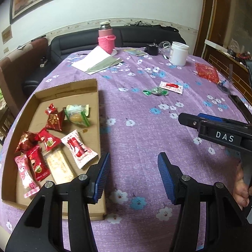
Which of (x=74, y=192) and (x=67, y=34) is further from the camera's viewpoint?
(x=67, y=34)

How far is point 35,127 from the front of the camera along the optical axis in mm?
233

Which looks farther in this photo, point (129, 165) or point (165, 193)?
point (129, 165)

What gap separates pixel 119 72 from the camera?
15.23 inches

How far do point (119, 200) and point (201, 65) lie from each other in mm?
660

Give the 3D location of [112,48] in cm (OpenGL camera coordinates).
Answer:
(-7.5, 38.2, -50.1)

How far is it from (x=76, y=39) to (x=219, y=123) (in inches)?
65.44

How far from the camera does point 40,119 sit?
0.250m

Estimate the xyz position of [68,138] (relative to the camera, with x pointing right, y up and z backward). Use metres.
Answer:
(-0.104, -0.023, -0.199)

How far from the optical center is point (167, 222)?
124 millimetres

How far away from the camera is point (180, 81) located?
34.1 cm

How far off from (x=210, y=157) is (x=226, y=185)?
73 millimetres

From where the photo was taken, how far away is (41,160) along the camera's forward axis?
6.65 inches

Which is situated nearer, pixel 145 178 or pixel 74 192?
pixel 74 192

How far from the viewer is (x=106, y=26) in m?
0.409

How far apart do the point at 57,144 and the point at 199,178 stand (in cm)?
26.3

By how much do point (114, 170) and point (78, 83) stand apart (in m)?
0.239

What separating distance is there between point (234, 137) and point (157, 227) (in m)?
0.153

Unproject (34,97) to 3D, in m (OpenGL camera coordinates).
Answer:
(-0.273, 0.084, -0.272)

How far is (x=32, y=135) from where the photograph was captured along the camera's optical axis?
0.194 m

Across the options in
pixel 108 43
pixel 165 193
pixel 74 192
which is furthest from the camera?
pixel 108 43

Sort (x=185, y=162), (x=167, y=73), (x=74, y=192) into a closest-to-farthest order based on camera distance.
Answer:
(x=74, y=192) → (x=185, y=162) → (x=167, y=73)

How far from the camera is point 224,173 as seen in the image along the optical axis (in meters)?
0.164
